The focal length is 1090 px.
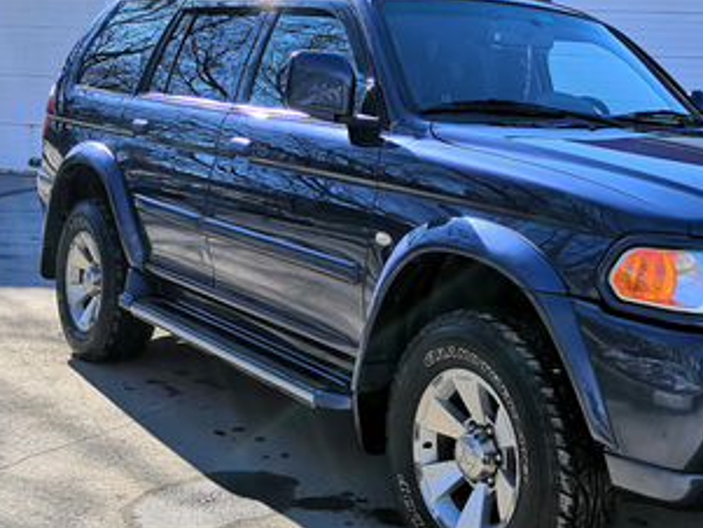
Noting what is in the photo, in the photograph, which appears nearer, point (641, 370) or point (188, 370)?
point (641, 370)

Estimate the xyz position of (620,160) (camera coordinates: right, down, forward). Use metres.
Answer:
(0.81, -0.31, 3.25)

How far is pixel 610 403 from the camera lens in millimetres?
2801

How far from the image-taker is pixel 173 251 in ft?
16.7

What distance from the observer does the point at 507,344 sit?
3.07 meters

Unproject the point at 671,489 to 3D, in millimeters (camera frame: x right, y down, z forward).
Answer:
(795, 558, 2717)

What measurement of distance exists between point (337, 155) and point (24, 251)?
5.84 meters

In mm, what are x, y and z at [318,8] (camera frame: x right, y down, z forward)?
(-132, -1034, 4366)

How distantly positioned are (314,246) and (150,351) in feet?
7.72

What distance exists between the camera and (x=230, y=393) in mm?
5383

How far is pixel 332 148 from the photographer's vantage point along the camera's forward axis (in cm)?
394

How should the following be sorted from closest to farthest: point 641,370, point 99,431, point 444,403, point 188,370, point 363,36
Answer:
point 641,370 < point 444,403 < point 363,36 < point 99,431 < point 188,370

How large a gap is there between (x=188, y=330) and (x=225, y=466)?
65 centimetres

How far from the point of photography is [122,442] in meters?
4.64

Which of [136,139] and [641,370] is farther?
[136,139]

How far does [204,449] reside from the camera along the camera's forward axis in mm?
4602

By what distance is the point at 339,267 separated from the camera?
153 inches

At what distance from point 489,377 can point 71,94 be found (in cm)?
388

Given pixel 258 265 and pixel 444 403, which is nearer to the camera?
pixel 444 403

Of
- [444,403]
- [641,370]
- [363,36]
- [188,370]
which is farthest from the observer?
[188,370]

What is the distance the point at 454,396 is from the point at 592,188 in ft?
2.65

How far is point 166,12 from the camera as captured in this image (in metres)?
5.60

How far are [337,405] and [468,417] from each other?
1.98ft
